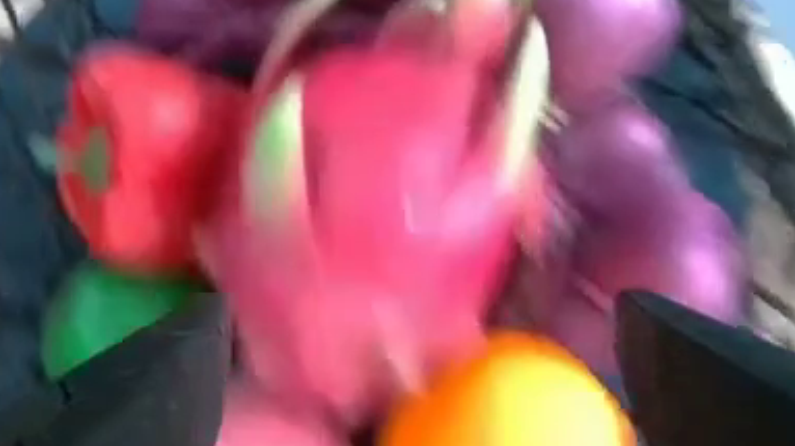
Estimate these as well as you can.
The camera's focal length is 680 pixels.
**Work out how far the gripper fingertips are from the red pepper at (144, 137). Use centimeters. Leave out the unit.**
13

